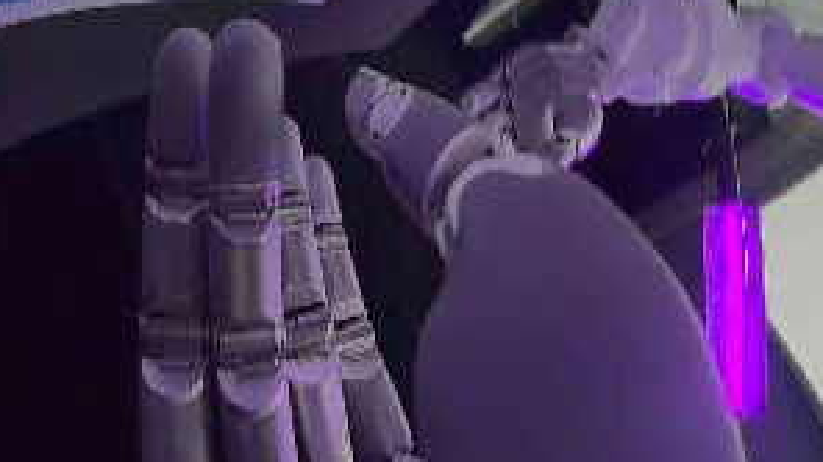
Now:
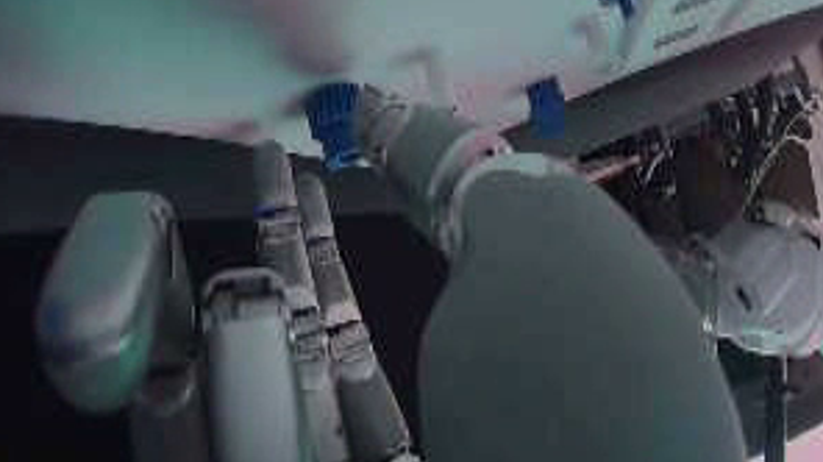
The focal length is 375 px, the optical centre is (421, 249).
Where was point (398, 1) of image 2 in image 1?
out of view
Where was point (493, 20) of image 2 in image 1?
out of view
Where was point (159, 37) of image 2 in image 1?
out of view
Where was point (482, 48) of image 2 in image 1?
out of view
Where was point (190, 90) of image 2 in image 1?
out of view
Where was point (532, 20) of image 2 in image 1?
out of view
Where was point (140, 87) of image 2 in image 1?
out of view
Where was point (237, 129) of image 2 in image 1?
out of view
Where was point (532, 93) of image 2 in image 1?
out of view
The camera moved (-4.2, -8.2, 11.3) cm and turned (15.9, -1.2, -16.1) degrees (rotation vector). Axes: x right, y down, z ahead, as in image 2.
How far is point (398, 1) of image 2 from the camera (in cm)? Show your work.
Match in image 1: out of view, so can't triangulate
Depth by eye ≈ 9.7 cm
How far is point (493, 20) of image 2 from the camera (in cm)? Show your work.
Match in image 1: out of view, so can't triangulate
Depth by eye ≈ 12.3 cm
